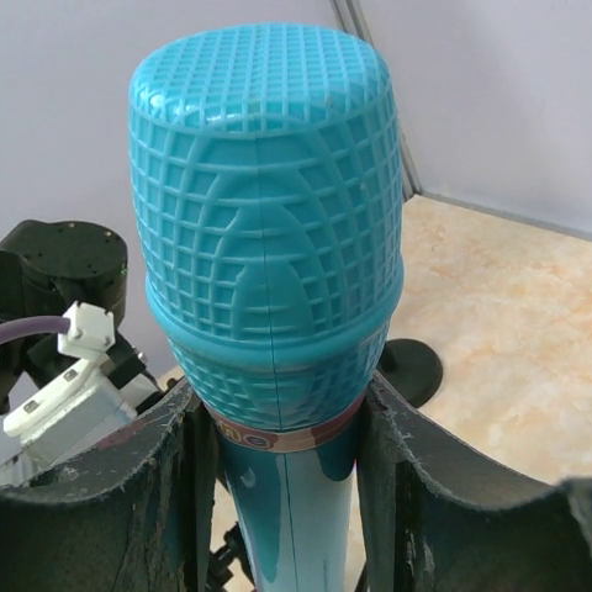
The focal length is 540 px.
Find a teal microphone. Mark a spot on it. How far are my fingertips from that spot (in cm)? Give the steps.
Where the fingertips would meet: at (289, 373), depth ≈ 14.9 cm
Teal microphone: at (265, 159), depth ≈ 6.7 cm
Forward = object depth - fingertip depth = 6.7 - 14.9 = -8.2 cm
Right of the fingertips ≈ -0.1 cm
Down from the fingertips ≈ -3.8 cm
Total distance = √(forward² + right² + down²) = √((-8.2)² + (-0.1)² + (-3.8)²) = 9.0 cm
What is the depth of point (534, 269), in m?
0.670
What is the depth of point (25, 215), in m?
0.710
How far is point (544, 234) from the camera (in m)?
0.714
